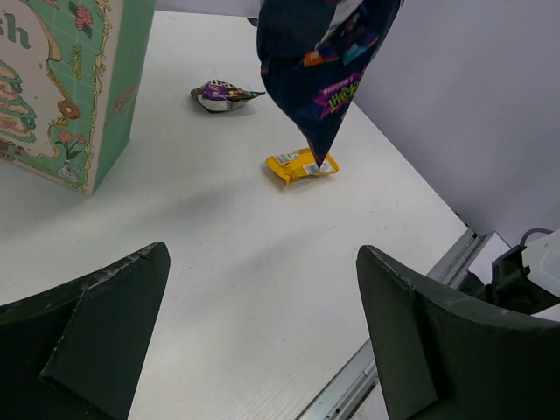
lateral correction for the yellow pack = right
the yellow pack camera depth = 21.4 inches
